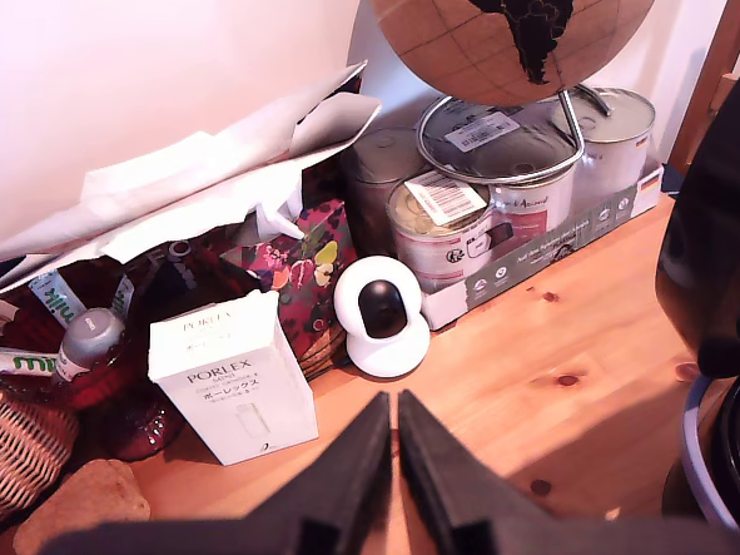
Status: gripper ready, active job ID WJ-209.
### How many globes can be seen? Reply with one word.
One

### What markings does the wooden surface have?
The light wood has visible grain and several dark brown knots.

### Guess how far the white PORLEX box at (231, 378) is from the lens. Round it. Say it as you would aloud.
Forty-two centimetres

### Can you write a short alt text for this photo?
A robot gripper reaches over a wooden surface with a white box, a small camera-like device, a tray of cans and a globe.

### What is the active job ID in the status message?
The active job ID is WJ-209.

